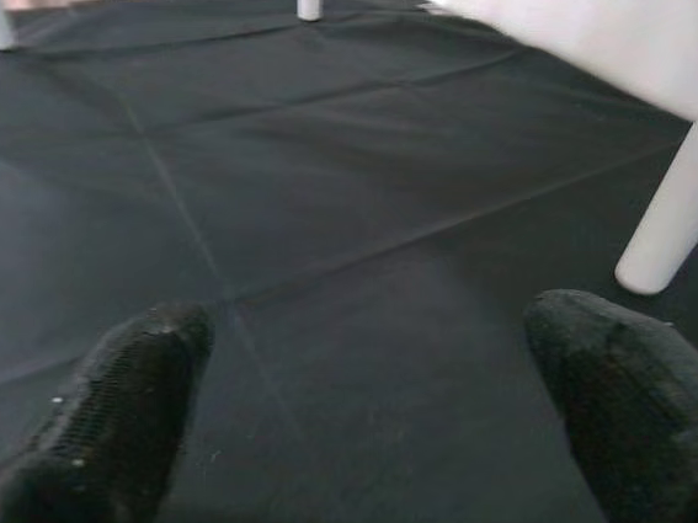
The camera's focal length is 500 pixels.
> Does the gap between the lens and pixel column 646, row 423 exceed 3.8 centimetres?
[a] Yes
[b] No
a
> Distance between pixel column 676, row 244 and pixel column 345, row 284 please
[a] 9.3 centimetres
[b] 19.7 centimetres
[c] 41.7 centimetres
b
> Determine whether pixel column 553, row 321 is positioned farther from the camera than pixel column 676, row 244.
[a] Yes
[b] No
b
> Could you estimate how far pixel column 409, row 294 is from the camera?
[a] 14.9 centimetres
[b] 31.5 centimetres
b
